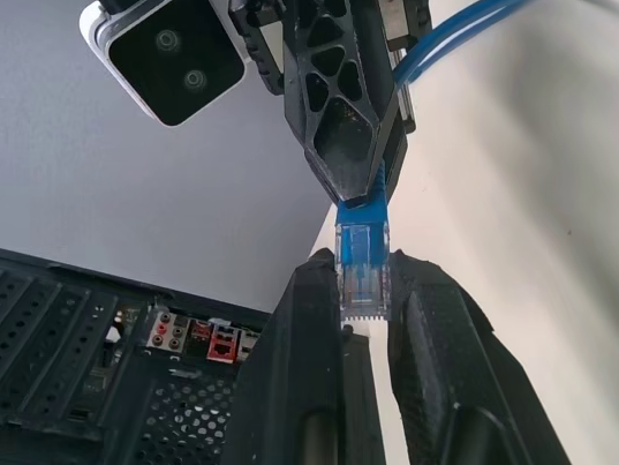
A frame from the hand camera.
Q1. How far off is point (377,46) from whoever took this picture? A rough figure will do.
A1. 0.11m

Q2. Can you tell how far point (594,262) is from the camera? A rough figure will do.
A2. 0.18m

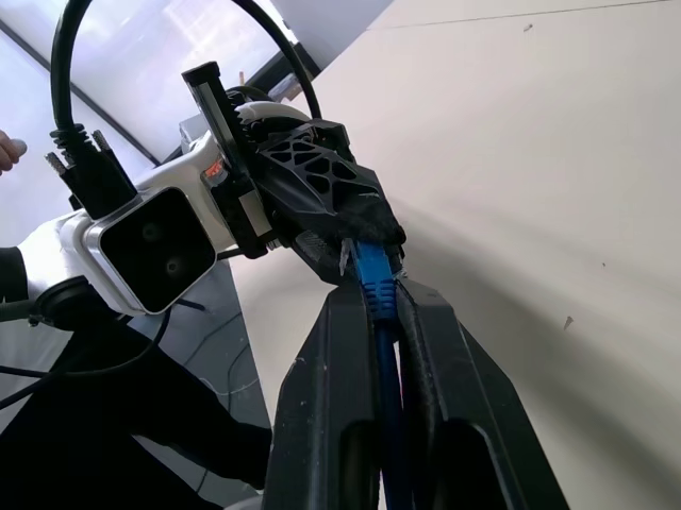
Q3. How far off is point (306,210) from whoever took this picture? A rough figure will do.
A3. 0.13m

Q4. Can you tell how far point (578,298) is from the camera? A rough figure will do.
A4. 0.19m

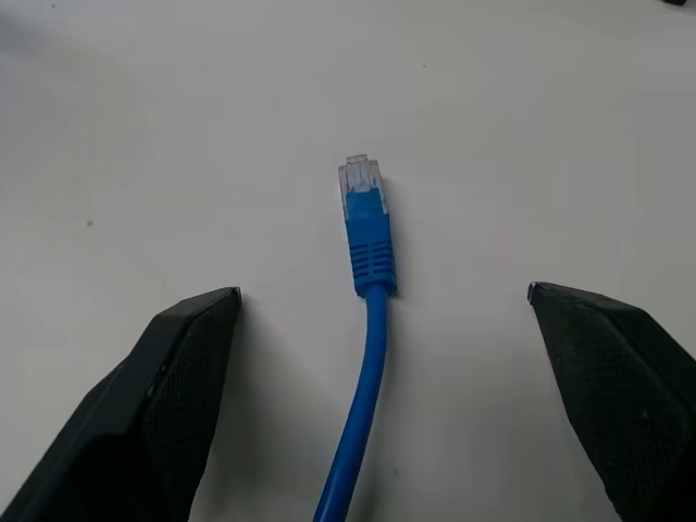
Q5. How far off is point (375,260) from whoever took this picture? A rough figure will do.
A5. 0.10m

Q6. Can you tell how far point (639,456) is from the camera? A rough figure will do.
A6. 0.06m

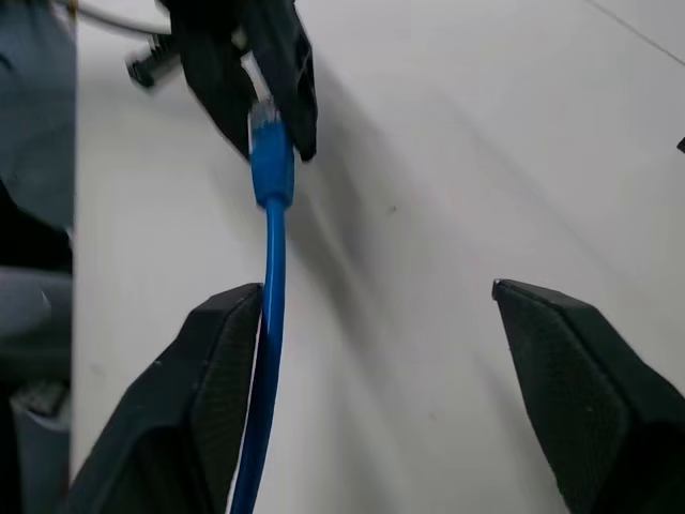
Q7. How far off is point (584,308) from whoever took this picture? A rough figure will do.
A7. 0.08m

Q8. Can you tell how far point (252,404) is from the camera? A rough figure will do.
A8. 0.09m

